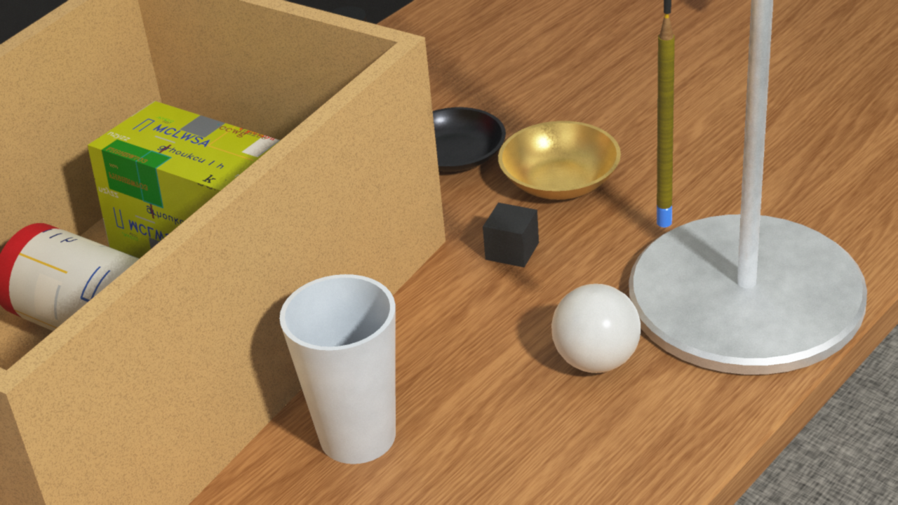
Prompt: What's the z-distance of the ball at (595, 328) from the camera?
[1] 94 centimeters
[2] 149 centimeters
Response: 1

Prompt: What's the 3D distance pixel (523, 248) to the cup at (349, 372)?
[1] 7 centimeters
[2] 12 centimeters
[3] 23 centimeters
Response: 3

Prompt: How far does the camera sit from the cup at (349, 372)?
[1] 88 centimeters
[2] 50 centimeters
Response: 1

Prompt: Checking: how far is the bowl at (559, 158) from my camera right now?
[1] 116 centimeters
[2] 249 centimeters
Response: 1

Prompt: quick q: the pen at (665, 123) farther from cam than pixel (523, 248)?
[1] Yes
[2] No
Response: 2

Prompt: What's the distance to pixel (617, 322) from the camera position?
[1] 198 centimeters
[2] 415 centimeters
[3] 94 centimeters
Response: 3

Prompt: Can you tell how far pixel (249, 3) is from the camera?
[1] 244 centimeters
[2] 105 centimeters
[3] 372 centimeters
[4] 160 centimeters
Response: 2

Prompt: Judging from the image, how far is pixel (617, 322) from the pen at (665, 123)?
[1] 26 centimeters
[2] 16 centimeters
Response: 2

